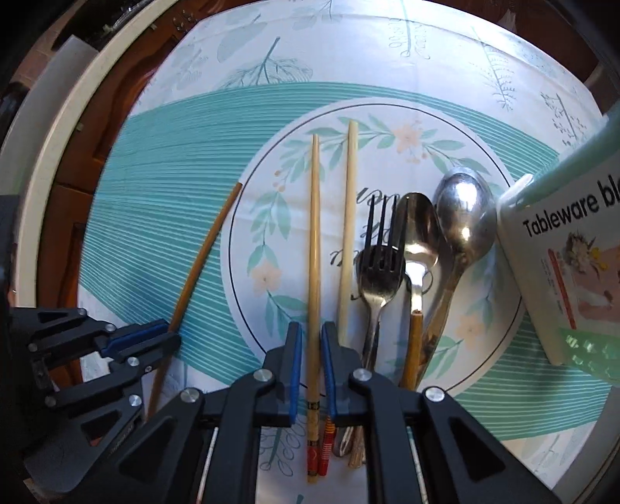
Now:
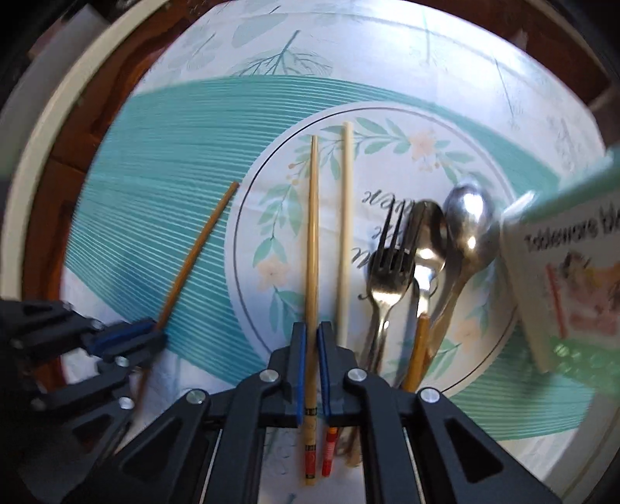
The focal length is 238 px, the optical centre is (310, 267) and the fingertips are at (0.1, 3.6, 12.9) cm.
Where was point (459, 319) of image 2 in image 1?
[459, 314]
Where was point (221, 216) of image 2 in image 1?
[220, 228]
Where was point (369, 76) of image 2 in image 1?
[350, 74]
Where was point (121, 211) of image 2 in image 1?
[127, 230]
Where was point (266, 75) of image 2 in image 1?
[249, 86]
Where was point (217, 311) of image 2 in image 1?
[219, 319]
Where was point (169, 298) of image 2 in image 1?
[176, 309]
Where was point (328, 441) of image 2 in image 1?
[325, 440]
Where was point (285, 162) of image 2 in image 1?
[271, 169]
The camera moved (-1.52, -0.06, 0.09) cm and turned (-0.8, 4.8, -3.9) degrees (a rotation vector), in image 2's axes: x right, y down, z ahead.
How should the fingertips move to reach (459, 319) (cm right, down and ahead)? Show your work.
Same point in image 1: (459, 314)
Lens distortion: too large to triangulate
Depth by eye ≈ 11.0 cm
Right of the camera ≈ 8.2 cm
Down from the camera ≈ 2.8 cm
From the fingertips = (right, down, depth) − fingertips = (8.2, 2.8, 11.0) − (0.1, 3.6, 12.9) = (8.1, -0.8, -1.9) cm
Between the fingers? no
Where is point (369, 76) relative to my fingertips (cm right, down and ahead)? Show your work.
Same point in image 1: (350, 74)
Lens distortion: too large to triangulate
Depth by eye ≈ 12.5 cm
Right of the camera ≈ 4.2 cm
Down from the camera ≈ -13.6 cm
From the fingertips = (right, down, depth) − fingertips = (4.2, -13.6, 12.5) − (0.1, 3.6, 12.9) = (4.1, -17.2, -0.4) cm
Between the fingers? no
